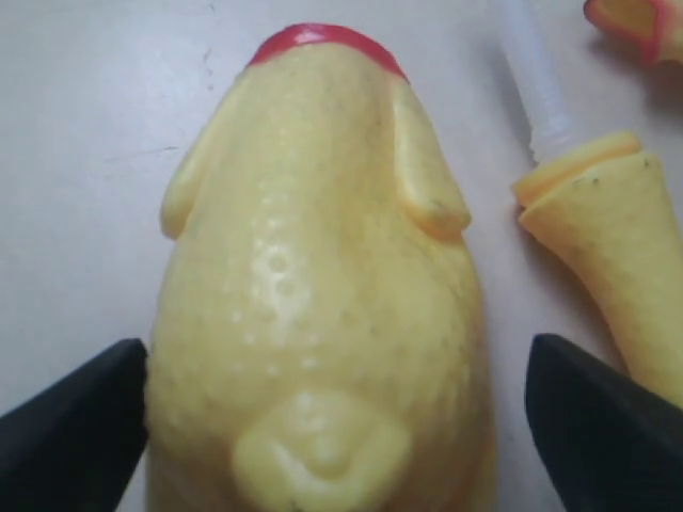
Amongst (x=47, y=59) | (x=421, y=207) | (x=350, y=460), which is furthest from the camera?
(x=47, y=59)

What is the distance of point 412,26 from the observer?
0.196 metres

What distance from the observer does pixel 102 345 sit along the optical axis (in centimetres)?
15.4

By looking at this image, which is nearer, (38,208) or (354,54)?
(354,54)

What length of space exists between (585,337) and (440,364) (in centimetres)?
9.2

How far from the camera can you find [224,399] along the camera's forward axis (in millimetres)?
80

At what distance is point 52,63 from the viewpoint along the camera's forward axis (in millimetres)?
185

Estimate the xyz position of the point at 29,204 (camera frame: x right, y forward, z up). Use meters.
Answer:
(-0.098, 0.167, 0.009)

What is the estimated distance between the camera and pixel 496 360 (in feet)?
0.510

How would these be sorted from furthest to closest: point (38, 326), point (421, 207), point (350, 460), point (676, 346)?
point (38, 326), point (676, 346), point (421, 207), point (350, 460)

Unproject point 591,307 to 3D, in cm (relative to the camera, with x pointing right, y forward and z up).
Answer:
(7.7, 16.2, -2.3)

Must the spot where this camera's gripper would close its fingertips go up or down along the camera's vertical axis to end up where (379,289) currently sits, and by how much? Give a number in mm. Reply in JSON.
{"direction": "up", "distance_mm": 24}

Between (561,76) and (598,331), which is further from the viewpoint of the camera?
(561,76)

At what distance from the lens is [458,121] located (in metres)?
0.183

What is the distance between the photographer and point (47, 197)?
16.8 centimetres

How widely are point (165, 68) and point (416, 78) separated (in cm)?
8.9

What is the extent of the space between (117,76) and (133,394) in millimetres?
121

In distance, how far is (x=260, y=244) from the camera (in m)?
0.089

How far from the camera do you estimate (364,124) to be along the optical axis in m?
0.111

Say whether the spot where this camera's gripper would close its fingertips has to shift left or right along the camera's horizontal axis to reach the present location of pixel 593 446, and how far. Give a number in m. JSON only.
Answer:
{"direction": "right", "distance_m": 0.043}

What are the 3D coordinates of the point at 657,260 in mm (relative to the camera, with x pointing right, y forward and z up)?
(83, 138, -7)

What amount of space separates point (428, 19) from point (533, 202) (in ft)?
0.282

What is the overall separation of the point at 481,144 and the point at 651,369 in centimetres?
8.5

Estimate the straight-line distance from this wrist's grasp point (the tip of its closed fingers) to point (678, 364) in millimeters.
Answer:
84

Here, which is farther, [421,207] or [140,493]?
[140,493]

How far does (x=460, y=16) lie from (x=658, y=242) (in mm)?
110

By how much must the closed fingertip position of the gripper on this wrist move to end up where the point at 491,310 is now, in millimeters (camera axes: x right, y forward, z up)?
(45, 40, 10)
